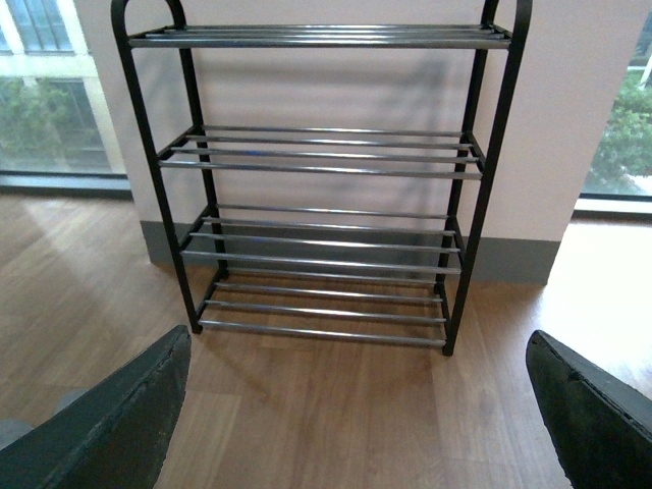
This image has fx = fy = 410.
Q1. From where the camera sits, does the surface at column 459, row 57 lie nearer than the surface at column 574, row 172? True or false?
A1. True.

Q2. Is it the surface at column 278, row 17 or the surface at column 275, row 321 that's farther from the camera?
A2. The surface at column 275, row 321.

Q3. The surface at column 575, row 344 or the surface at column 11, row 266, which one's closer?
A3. The surface at column 575, row 344.

